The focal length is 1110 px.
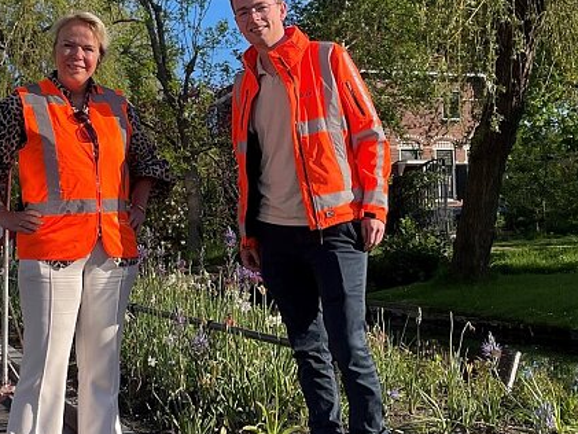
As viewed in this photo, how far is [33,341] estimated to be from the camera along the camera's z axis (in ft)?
13.4

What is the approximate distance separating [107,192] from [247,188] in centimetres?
55

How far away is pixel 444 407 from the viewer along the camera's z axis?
18.2 feet

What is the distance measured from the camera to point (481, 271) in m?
18.0

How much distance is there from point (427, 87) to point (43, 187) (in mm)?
11750

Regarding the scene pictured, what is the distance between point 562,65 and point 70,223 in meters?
12.1

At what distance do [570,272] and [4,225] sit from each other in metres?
17.0

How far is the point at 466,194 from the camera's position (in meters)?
17.8

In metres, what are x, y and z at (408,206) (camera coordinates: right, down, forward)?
(2.86, -0.25, 26.66)

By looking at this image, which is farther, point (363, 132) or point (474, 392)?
point (474, 392)

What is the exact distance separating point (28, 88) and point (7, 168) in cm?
32

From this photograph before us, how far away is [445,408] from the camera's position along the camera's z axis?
5.52 m

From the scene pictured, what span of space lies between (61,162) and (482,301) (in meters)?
12.4

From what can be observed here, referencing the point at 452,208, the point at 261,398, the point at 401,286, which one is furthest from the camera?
the point at 452,208

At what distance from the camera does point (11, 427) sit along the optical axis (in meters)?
4.03

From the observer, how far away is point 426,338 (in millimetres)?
12797

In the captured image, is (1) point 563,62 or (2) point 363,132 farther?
(1) point 563,62

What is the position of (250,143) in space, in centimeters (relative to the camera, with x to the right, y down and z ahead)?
(-15, -29, 435)

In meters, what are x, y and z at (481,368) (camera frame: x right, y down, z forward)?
(1.06, 0.84, 6.16)

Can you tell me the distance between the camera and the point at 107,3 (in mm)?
19534

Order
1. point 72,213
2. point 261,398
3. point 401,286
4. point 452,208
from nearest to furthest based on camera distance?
point 72,213 < point 261,398 < point 401,286 < point 452,208

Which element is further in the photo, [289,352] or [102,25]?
[289,352]

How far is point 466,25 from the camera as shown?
1439 cm
